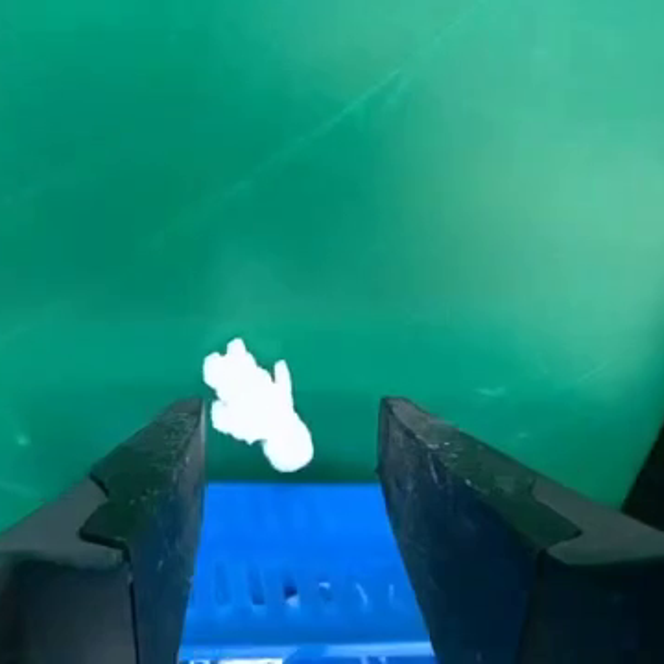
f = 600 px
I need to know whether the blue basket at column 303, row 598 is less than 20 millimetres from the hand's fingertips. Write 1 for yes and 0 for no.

0

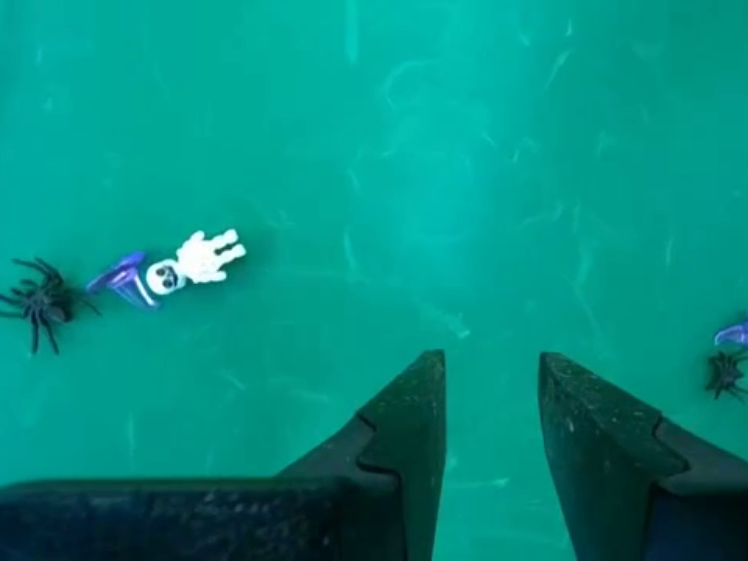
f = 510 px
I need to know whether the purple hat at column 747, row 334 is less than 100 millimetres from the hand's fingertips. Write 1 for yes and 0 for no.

0

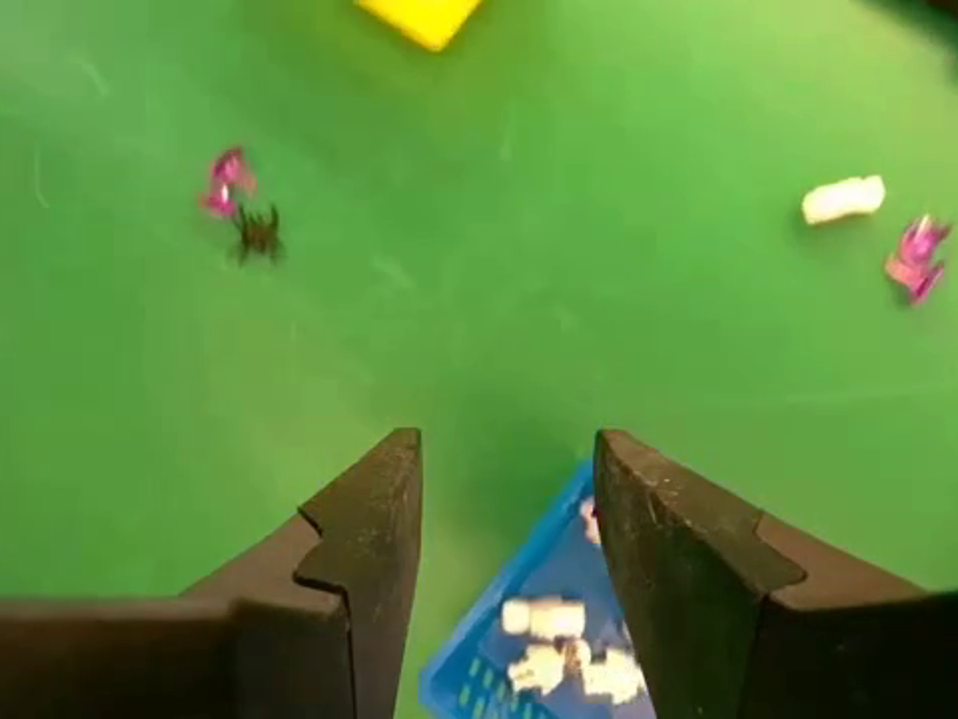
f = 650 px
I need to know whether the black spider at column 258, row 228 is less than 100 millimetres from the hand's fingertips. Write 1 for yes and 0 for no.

0

